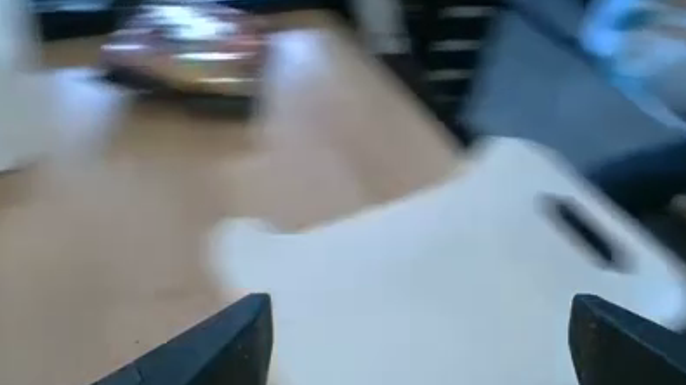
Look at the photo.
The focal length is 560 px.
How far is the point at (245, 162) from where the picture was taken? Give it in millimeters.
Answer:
414 mm
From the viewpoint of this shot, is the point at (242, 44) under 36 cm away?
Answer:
no
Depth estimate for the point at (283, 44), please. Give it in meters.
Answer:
0.545 m
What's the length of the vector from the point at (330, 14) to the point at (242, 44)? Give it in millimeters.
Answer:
160 mm
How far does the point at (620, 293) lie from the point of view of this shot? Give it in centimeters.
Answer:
32.3 cm
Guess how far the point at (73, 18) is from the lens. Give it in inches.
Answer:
19.8 in
